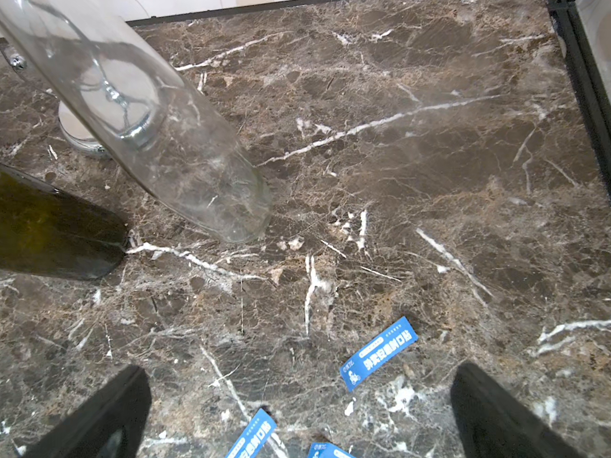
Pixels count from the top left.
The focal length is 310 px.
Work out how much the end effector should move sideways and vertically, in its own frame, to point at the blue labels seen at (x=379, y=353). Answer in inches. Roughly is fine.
It's 3 in right and 6 in down.
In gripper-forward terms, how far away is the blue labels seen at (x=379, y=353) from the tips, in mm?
Around 135 mm forward.
